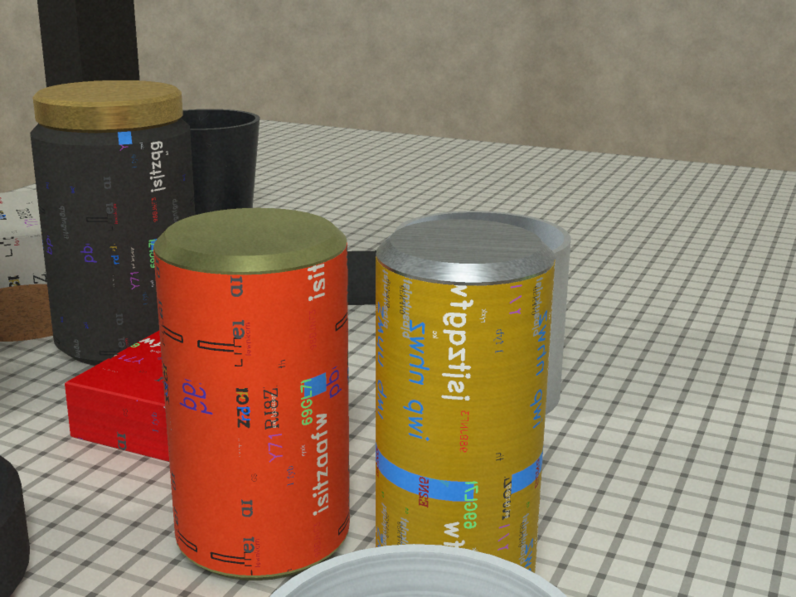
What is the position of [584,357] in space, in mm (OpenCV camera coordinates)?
(101, 32, 566)

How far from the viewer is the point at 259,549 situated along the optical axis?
0.366m

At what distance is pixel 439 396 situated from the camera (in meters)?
0.299

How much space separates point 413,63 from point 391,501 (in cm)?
282.3

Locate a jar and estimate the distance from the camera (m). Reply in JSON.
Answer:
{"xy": [108, 206], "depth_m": 0.513}

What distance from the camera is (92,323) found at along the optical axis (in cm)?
53.5

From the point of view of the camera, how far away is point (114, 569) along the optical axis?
380 millimetres

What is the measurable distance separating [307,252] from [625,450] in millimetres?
201

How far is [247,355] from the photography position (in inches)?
13.38

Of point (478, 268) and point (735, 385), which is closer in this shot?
point (478, 268)

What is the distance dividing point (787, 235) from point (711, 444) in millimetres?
366

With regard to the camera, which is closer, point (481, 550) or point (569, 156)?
point (481, 550)

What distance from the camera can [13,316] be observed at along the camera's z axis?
23.83 inches

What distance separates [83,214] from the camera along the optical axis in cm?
51.5

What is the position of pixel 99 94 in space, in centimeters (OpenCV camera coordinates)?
(-14.9, -10.2, 52.2)

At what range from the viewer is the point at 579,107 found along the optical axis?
2.991m

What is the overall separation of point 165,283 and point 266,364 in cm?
4.3

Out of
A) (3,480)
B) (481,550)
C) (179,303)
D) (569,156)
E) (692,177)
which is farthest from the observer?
(569,156)
